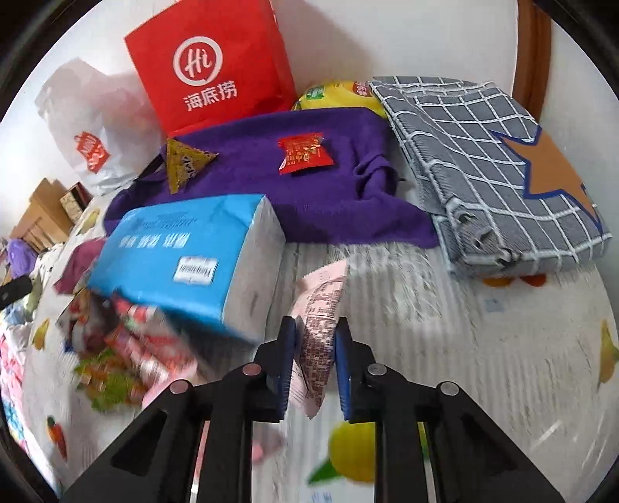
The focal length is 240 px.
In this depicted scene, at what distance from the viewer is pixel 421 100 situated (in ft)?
0.835

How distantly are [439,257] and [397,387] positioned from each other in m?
0.128

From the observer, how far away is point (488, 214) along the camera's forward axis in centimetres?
13.4

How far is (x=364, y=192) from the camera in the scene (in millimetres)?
166

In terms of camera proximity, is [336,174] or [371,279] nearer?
[371,279]

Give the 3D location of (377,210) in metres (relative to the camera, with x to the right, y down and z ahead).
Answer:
(0.043, -0.036, 0.156)

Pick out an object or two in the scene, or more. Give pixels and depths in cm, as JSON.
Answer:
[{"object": "blue tissue pack", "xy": [186, 263], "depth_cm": 11.8}]

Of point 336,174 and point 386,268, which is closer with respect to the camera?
point 386,268

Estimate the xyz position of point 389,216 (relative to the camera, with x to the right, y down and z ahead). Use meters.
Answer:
(0.053, -0.032, 0.158)

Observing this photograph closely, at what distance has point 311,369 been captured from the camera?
104 millimetres

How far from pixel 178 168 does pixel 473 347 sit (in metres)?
0.347

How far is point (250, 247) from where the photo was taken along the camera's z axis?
12.9 centimetres

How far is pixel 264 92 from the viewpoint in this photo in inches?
10.41

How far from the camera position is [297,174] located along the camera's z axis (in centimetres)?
23.6

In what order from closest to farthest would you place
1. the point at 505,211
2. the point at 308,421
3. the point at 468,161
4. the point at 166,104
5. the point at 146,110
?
the point at 308,421 → the point at 505,211 → the point at 468,161 → the point at 166,104 → the point at 146,110

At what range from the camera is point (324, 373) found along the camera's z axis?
0.337 feet

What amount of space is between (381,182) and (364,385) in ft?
0.469

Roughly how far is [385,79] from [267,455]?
0.451 metres
